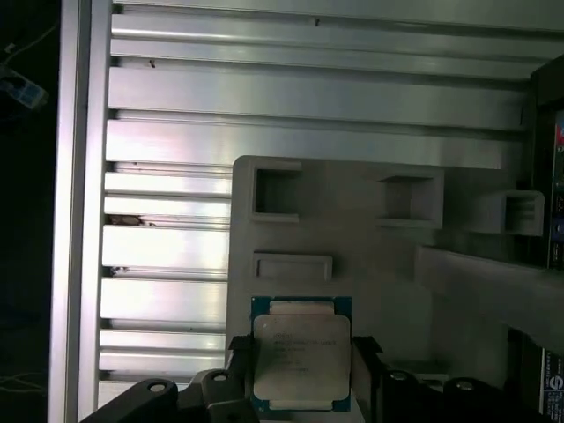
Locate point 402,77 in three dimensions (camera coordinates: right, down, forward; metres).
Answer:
(0.093, -0.108, 0.269)

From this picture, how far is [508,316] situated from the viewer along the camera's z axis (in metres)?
0.157

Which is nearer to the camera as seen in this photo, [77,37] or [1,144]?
[77,37]

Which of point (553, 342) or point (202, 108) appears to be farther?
point (202, 108)

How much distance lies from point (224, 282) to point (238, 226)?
4.5 centimetres

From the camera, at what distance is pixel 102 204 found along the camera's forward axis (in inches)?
10.38

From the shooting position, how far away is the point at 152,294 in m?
0.264

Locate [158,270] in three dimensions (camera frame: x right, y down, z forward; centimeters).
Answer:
(-9.4, 4.2, 26.5)

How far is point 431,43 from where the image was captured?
269 mm

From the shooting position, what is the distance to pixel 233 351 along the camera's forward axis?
0.453 feet

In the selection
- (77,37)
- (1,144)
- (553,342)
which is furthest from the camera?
(1,144)

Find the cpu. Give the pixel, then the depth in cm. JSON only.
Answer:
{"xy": [300, 357], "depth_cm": 14.7}

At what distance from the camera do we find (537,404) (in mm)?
258

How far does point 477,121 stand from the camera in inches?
10.63

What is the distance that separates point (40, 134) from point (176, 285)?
3.471 feet

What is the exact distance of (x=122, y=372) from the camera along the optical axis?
26.6 cm

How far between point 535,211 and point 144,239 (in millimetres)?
275

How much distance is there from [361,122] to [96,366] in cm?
27.6
